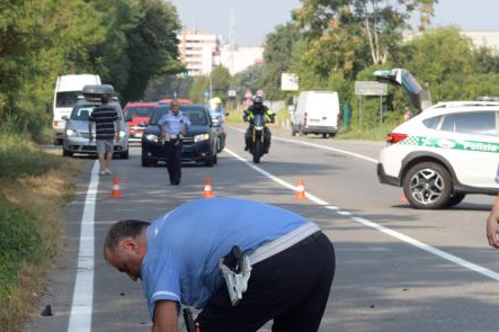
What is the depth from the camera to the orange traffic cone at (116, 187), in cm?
2543.8
